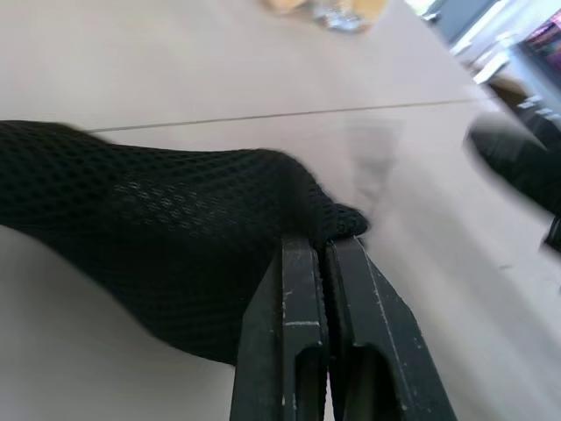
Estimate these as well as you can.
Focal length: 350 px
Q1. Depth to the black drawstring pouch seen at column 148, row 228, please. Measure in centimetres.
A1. 10.7 cm.

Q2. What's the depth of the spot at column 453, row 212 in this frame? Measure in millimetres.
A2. Around 295 mm.

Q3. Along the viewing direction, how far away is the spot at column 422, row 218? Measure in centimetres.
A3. That's 26.8 cm.

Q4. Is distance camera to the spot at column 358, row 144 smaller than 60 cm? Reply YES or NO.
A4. YES.

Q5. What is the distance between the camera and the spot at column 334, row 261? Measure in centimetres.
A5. It's 7.3 cm away.

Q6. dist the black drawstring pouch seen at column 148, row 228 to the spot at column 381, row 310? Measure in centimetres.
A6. They're about 7.5 cm apart.

